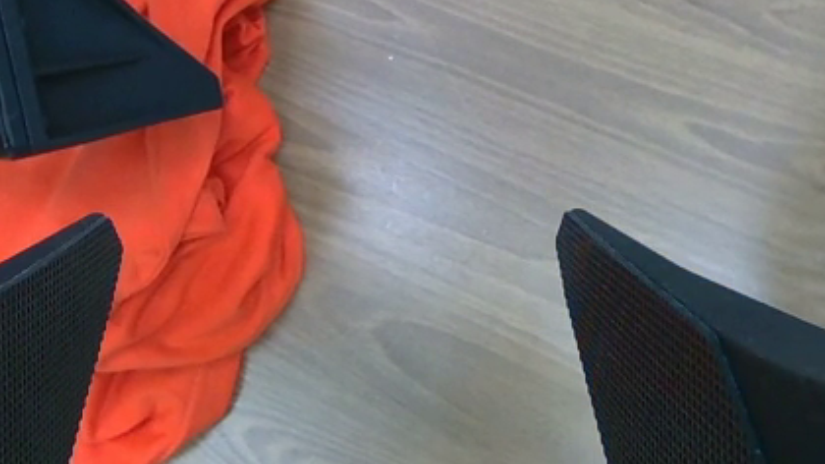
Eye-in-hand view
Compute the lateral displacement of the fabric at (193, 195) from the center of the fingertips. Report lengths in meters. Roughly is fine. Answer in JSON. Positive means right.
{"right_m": -0.06}
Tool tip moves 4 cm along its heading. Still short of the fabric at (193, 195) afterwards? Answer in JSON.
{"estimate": true}
